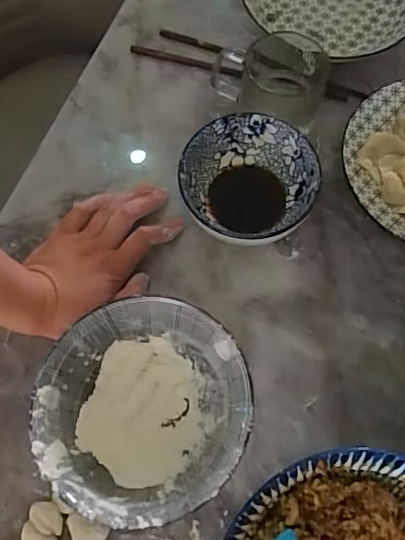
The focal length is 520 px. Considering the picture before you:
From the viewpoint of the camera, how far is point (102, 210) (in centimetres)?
49.0

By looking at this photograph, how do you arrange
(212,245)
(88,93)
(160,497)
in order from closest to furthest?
(160,497), (212,245), (88,93)

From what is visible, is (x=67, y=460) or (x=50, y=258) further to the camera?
(x=50, y=258)

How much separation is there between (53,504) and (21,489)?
0.115ft

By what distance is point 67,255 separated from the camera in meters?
0.476

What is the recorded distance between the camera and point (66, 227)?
0.500m

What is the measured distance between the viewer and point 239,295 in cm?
48.4

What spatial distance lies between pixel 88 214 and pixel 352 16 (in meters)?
0.385

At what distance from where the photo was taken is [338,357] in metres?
0.467

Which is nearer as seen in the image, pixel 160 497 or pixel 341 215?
pixel 160 497

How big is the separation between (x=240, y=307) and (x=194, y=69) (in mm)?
279

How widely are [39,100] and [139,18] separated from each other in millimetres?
452

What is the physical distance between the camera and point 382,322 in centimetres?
47.6

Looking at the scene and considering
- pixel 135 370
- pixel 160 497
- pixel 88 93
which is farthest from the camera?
pixel 88 93

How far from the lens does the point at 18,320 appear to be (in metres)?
0.424

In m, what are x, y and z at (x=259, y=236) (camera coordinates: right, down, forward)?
(0.049, -0.028, 0.440)

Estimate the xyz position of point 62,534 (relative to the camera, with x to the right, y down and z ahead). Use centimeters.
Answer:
(-11.0, 20.7, 42.0)

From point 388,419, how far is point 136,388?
8.62 inches

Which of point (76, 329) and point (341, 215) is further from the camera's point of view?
point (341, 215)

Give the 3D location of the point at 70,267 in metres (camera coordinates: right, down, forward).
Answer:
(-0.118, -0.002, 0.469)

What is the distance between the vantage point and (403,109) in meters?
0.536

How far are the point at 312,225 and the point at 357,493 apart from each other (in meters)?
0.242

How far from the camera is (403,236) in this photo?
1.580ft
